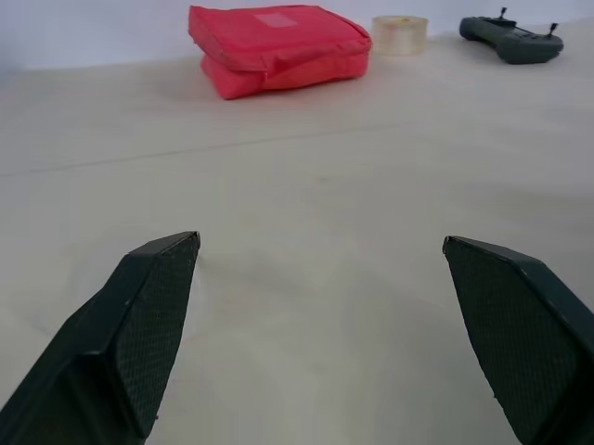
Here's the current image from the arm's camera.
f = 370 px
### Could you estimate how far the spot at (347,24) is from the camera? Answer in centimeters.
57.0 centimeters

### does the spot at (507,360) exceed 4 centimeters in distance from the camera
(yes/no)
yes

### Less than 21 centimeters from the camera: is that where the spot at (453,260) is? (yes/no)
yes

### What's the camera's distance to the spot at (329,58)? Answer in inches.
18.7 inches

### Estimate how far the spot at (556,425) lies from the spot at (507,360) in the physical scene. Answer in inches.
0.5 inches

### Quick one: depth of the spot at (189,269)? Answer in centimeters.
9.6 centimeters

